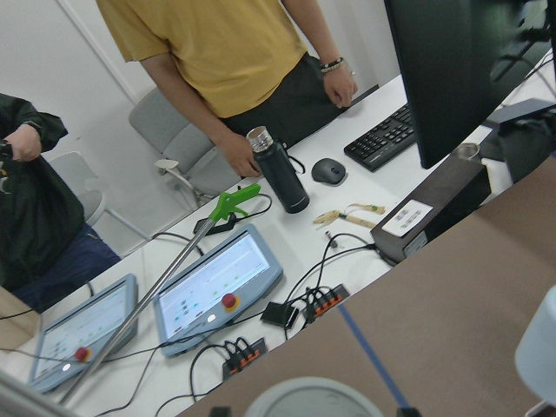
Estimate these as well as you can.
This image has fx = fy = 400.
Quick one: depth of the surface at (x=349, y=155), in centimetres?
Somewhere near 104.4 centimetres.
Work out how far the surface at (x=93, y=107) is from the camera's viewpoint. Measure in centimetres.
211.4 centimetres, roughly.
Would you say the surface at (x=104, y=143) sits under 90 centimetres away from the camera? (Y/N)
N
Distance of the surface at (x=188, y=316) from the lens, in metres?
I'd estimate 0.862 metres.
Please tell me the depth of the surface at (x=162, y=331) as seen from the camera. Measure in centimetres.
86.4 centimetres or so.
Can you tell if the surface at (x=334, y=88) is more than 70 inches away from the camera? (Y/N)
N
